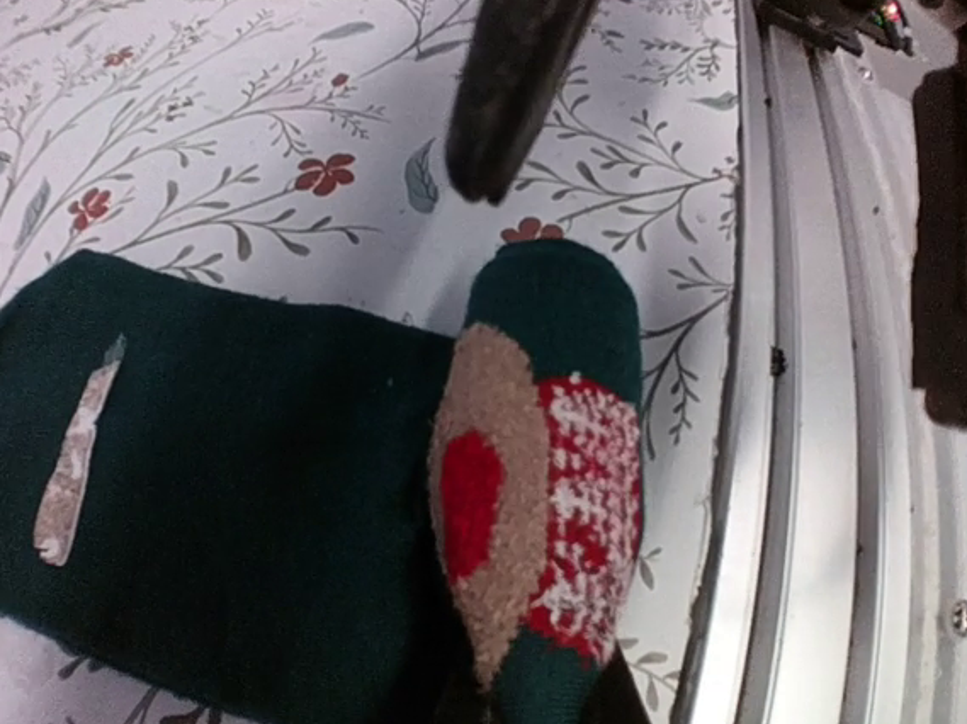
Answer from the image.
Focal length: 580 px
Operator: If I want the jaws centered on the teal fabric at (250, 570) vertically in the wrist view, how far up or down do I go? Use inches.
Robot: up by 0.4 in
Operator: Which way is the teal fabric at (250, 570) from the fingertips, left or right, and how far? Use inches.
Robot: left by 2.1 in
